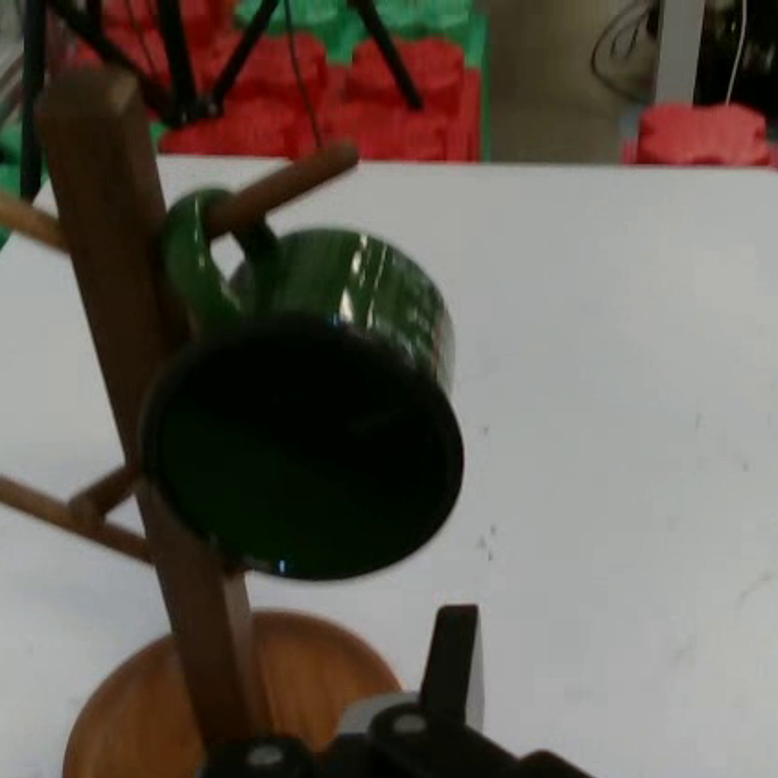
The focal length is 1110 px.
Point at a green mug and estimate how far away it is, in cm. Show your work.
Position in the image: (305, 441)
Edge pixels: (287, 576), (326, 230)
Size in the image = √((326 - 287)² + (576 - 230)²) = 348 px
Actual size ≈ 10.5 cm
Depth = focal length · actual size / size in the image = 1110 · 10.5 / 348 = 33.5 cm
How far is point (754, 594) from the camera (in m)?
0.577
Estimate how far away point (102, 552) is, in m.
0.600
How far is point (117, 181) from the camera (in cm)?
28.8
